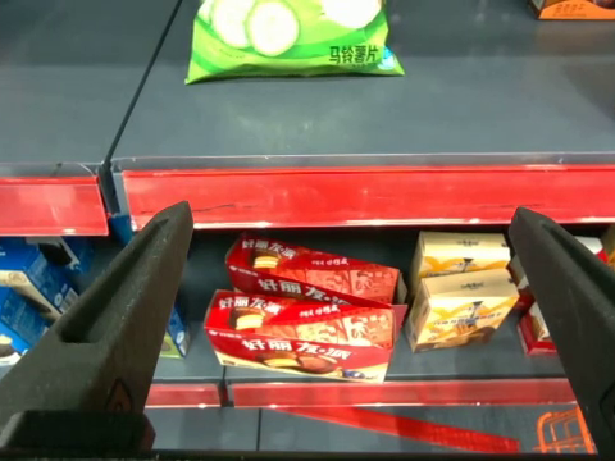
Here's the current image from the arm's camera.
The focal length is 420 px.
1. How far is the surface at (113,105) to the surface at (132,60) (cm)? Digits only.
7.0
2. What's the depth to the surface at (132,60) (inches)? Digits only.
14.5
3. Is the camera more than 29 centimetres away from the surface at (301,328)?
yes
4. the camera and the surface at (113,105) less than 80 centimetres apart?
yes
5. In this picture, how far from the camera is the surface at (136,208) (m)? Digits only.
0.280
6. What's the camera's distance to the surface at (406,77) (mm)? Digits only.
352
